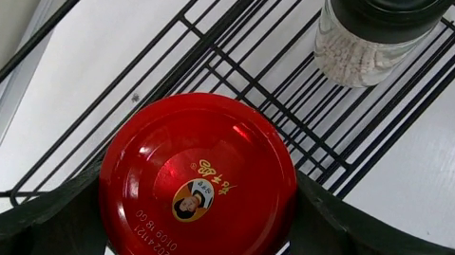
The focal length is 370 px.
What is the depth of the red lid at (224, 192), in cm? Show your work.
Real span ≈ 6.3 cm
Edge pixels: (100, 192), (294, 192)
Apparent span = 294 - 100 = 194 px
Depth = focal length * real span / apparent span = 370 * 6.3 / 194 = 12.0 cm
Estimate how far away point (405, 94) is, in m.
0.412
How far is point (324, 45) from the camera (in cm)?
25.7
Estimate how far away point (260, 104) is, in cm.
43.5
